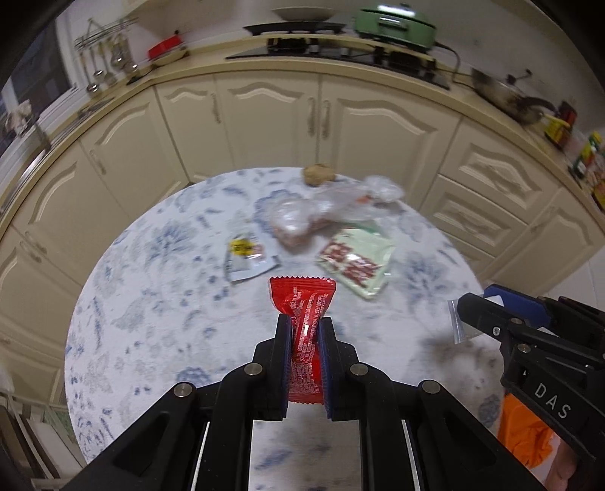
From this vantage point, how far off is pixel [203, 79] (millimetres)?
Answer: The camera is 607mm from pixel [203, 79].
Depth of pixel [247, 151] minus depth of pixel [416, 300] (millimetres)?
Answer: It's 618mm deeper.
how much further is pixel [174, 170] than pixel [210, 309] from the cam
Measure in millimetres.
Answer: By about 821mm.
